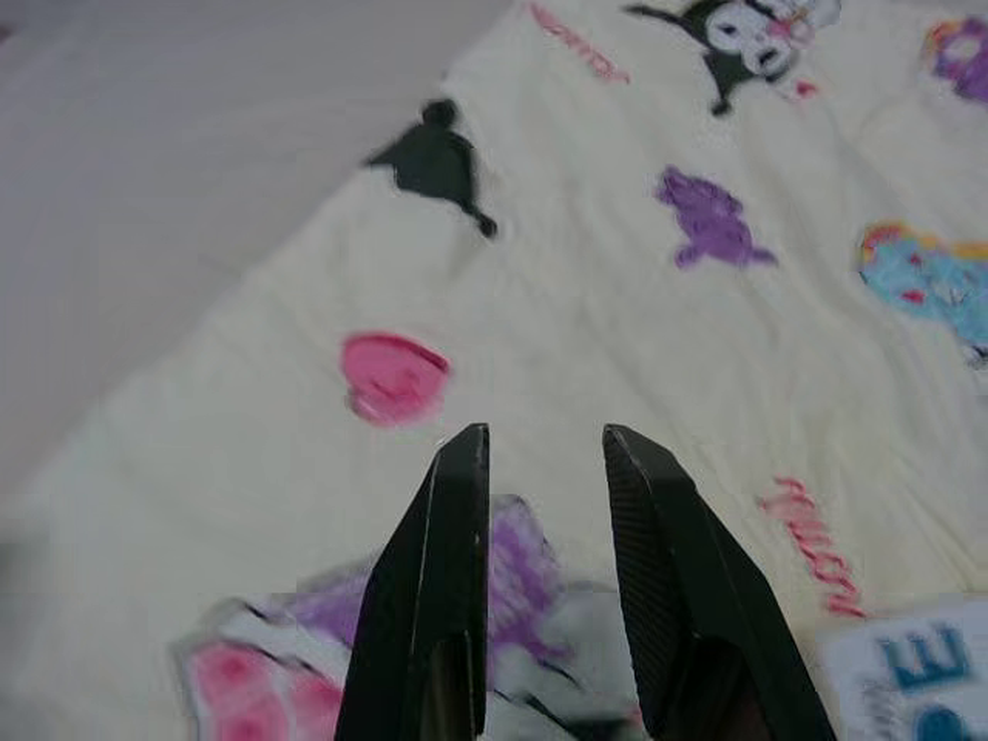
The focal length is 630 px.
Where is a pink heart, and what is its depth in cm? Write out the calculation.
Position in the image: (394, 375)
Endpoints: (346, 378), (446, 378)
Apparent span = 446 - 346 = 100 px
Real span: about 5.8 cm
Distance from the camera = focal length * real span / apparent span = 630 * 5.8 / 100 = 36.5 cm
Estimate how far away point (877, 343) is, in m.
0.42
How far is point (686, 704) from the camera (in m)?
0.07
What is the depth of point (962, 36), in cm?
59.9
